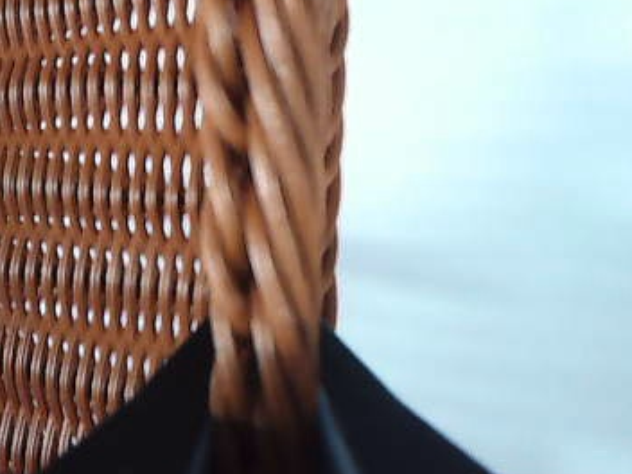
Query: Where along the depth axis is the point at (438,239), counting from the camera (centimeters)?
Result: Around 28.7 cm
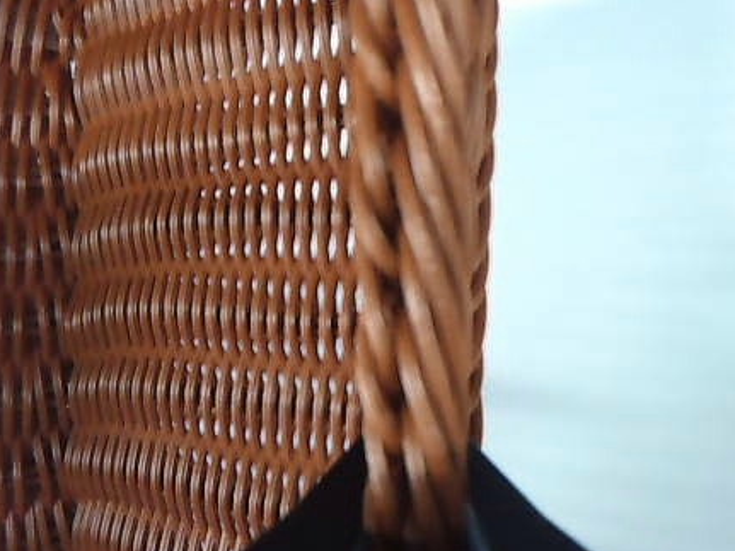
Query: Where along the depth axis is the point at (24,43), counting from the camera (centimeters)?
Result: Around 24.6 cm
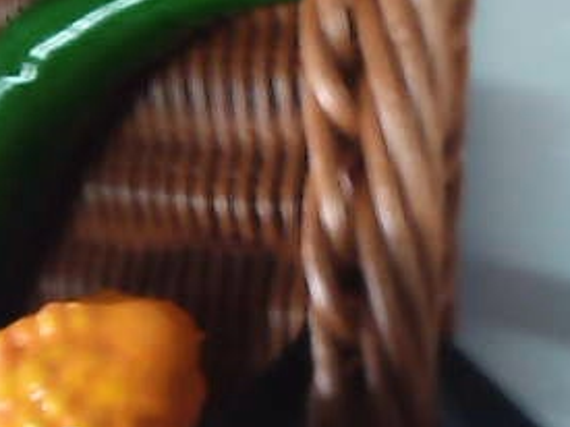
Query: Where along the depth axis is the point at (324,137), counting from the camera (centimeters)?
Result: Around 10.0 cm
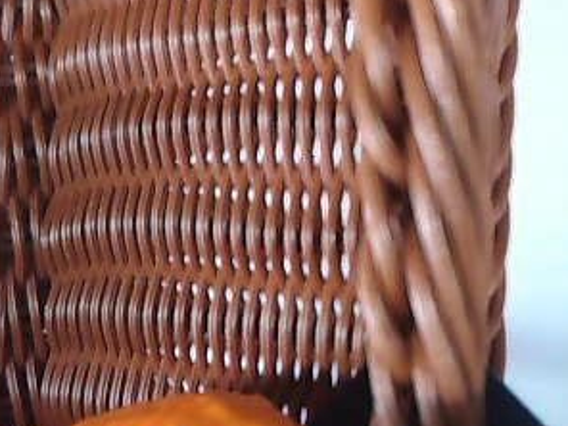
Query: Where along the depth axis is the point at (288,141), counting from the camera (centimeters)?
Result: Around 19.4 cm
